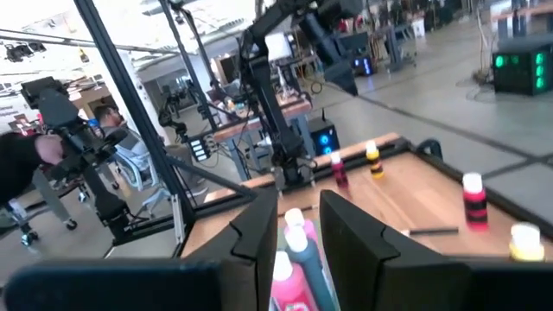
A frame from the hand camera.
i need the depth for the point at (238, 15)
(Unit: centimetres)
485.1

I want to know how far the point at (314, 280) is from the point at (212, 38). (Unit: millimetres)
5079

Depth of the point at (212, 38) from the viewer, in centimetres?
484.2

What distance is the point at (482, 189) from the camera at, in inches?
18.8

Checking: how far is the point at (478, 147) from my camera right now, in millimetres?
2335

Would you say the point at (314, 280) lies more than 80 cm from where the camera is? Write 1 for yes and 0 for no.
0

